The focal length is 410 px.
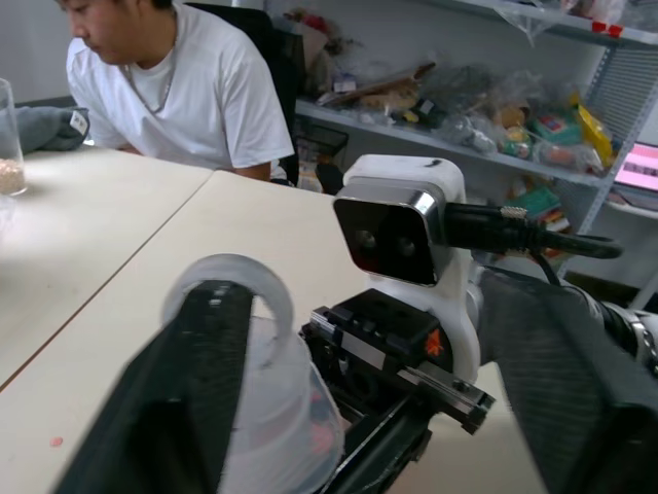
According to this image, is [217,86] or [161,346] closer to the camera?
[161,346]

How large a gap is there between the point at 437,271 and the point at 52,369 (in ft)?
0.930

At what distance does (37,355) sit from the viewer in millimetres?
295

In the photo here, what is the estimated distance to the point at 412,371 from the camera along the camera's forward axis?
0.151m

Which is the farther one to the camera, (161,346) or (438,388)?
(438,388)

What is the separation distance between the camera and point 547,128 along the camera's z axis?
1.446m

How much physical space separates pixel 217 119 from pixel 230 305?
34.60 inches

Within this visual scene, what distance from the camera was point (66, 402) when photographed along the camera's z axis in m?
0.267

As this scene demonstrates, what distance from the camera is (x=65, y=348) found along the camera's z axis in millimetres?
305

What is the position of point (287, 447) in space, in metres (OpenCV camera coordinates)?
(-0.012, 0.055, 0.112)

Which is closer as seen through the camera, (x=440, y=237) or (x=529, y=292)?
(x=529, y=292)

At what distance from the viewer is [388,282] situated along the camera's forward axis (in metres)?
0.188

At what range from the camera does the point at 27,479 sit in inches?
8.78

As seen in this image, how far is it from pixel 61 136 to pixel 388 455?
27.38 inches

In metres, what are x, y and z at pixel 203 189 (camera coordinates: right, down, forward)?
(-0.189, -0.088, 0.602)

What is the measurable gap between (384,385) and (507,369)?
0.080 m

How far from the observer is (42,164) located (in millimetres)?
566

